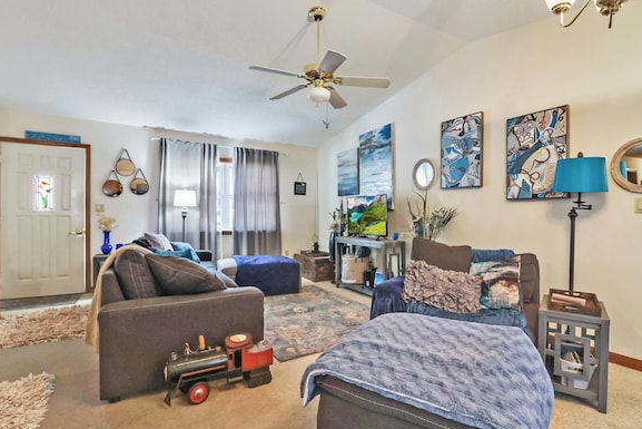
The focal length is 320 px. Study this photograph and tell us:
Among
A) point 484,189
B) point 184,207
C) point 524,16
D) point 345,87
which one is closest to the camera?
point 524,16

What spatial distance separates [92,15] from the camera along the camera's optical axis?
2795 mm

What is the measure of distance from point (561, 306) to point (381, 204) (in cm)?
263

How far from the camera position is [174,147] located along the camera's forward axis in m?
5.15

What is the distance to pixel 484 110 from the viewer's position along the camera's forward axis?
11.2 feet

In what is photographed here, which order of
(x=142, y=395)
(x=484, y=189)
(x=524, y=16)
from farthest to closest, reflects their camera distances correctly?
1. (x=484, y=189)
2. (x=524, y=16)
3. (x=142, y=395)

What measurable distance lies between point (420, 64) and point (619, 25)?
1.82 meters

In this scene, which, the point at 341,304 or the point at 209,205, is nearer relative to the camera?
the point at 341,304

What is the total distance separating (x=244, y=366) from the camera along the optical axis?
2098mm

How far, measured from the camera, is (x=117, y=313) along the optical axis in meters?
1.95

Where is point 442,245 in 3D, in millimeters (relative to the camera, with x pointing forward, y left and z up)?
(2726, -1039, -267)

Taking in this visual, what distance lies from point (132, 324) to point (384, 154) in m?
3.74

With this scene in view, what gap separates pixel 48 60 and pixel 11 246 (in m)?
2.50

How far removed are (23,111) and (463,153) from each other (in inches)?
217

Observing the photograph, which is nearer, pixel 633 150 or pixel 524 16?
pixel 633 150

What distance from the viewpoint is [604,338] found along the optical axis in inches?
71.8

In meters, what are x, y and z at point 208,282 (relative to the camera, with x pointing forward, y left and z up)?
(2.27, 0.77, -0.47)

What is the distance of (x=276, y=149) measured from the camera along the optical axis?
238 inches

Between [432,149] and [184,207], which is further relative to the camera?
[184,207]

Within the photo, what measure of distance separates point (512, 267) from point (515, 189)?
44.9 inches

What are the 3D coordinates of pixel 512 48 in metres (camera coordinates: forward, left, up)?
(3.13, -1.88, 1.63)

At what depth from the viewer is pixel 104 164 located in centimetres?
477

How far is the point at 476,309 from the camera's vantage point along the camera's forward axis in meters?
2.27
